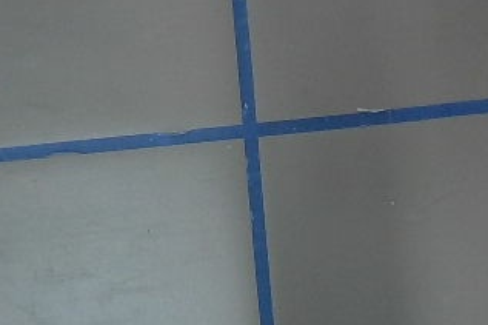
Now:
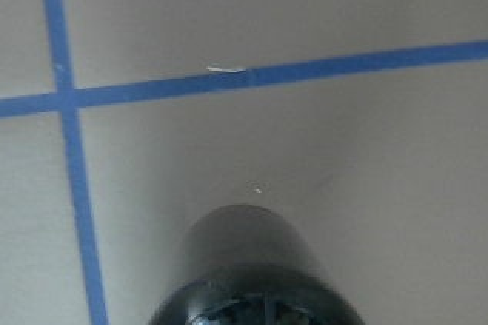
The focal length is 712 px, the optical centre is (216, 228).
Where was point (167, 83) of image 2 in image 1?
[326, 120]
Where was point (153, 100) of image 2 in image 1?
[315, 132]
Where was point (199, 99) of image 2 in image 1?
[349, 132]
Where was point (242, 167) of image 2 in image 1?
[380, 184]
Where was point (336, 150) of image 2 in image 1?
[452, 172]
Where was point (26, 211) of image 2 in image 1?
[214, 215]
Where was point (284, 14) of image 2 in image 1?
[415, 71]
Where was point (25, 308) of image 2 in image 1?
[207, 291]
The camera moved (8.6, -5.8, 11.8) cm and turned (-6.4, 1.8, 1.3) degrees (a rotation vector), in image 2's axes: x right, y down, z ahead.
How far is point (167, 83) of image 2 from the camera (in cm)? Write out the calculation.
Match in image 1: (326, 120)
Lens distortion: small
Without the rotation = (326, 120) rotated by (6.4, -1.8, -1.3) degrees = (302, 35)
Disparity in x = 302 - 167 = 135 px
Pixels from centre = 302 - 216 = 86 px
Depth = (focal length * move right - pixels from centre * move ahead) / disparity = (712 * 8.6 - 86 * 11.8) / 135 = (6123.2 - 1014.8) / 135 = 5108.4 / 135 = 37.8 cm
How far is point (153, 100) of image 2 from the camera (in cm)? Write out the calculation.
Match in image 1: (315, 132)
Lens distortion: small
Without the rotation = (315, 132) rotated by (6.4, -1.8, -1.3) degrees = (291, 48)
Disparity in x = 291 - 153 = 138 px
Pixels from centre = 291 - 216 = 75 px
Depth = (focal length * move right - pixels from centre * move ahead) / disparity = (712 * 8.6 - 75 * 11.8) / 138 = (6123.2 - 885) / 138 = 5238.2 / 138 = 38.0 cm
